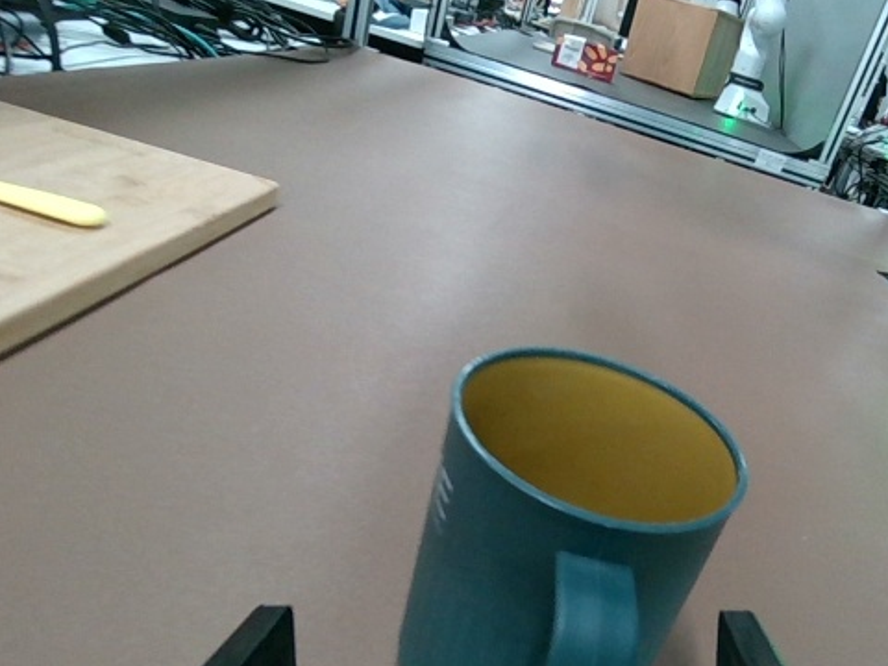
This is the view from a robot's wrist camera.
To center on the cup at (567, 583), the arm must translate right.
